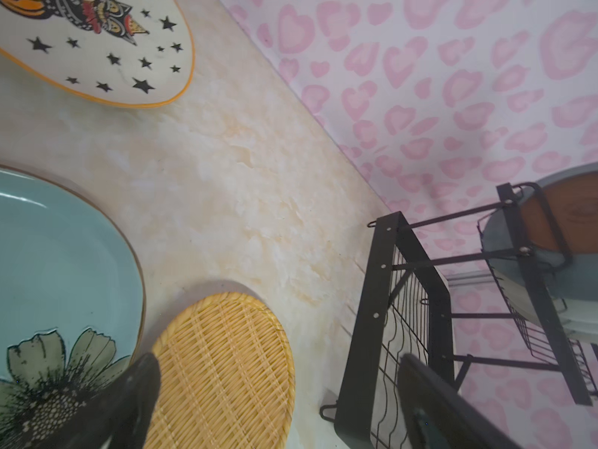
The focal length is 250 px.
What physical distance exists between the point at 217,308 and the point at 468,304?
93.6 cm

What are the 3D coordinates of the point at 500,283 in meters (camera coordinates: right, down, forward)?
(0.301, 0.083, 0.409)

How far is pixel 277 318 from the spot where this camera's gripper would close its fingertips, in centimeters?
21.8

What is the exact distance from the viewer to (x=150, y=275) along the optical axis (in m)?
0.231

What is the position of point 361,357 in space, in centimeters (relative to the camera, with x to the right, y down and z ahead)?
(8.6, 17.6, 36.4)

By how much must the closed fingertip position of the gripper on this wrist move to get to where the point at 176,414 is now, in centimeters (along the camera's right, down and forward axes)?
(-9.7, 10.4, 11.6)

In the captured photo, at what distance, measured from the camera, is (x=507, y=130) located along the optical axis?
545 mm

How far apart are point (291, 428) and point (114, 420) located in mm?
306

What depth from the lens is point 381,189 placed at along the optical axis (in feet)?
2.343

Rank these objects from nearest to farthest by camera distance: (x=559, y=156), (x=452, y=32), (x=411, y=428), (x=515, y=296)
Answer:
(x=411, y=428) < (x=515, y=296) < (x=452, y=32) < (x=559, y=156)

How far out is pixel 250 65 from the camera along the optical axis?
0.430m

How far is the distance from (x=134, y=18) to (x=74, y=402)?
364 mm

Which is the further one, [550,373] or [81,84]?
[550,373]

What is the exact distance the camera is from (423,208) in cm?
74.1

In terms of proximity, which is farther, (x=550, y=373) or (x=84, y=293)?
(x=550, y=373)

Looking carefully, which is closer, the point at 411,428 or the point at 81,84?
the point at 411,428

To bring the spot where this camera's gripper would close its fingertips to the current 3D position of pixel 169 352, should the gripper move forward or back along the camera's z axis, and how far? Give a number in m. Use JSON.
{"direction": "forward", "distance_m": 0.119}

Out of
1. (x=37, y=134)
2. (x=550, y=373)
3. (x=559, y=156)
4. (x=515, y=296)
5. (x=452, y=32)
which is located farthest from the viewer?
(x=550, y=373)

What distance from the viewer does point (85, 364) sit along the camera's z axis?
174 mm

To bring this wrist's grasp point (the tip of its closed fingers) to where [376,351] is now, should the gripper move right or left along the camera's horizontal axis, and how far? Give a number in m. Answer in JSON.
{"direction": "right", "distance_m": 0.114}

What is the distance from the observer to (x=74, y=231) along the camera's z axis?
0.598 feet

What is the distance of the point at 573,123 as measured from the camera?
0.519m

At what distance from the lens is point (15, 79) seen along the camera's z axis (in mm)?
191

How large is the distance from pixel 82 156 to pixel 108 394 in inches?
9.11

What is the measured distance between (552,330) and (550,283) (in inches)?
2.68

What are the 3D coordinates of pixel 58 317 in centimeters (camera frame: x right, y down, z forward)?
(-17.9, 6.5, 17.0)

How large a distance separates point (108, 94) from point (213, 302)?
217mm
